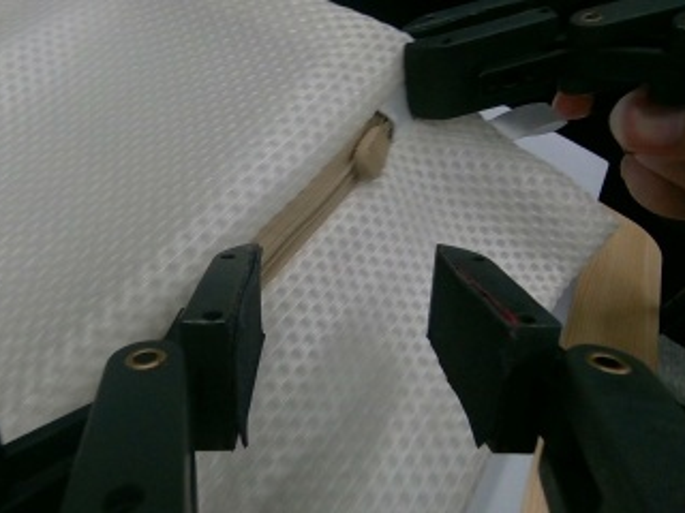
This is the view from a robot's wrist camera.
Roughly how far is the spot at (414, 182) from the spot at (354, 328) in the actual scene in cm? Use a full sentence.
The segment joining the spot at (414, 182) and the spot at (354, 328) has a length of 6 cm.
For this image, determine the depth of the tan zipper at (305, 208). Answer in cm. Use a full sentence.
The camera sees the tan zipper at (305, 208) at a depth of 14 cm.
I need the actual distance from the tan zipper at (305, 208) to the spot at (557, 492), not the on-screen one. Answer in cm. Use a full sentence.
The distance of the tan zipper at (305, 208) from the spot at (557, 492) is about 10 cm.
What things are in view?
White textured fabric, a tan zipper, black grippers, fingers and a wooden edge.
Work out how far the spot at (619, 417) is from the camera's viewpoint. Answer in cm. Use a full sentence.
The scene depth at the spot at (619, 417) is 6 cm.
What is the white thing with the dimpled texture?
It is a piece of fabric, perhaps a cover or pouch.
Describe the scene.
A piece of white, dimpled fabric with a tan zipper fills most of the view. Black gripper jaws reach in from the bottom, and another black gripper is at the fabric's edge at the upper right. Part of a hand and a light wooden edge show on the right.
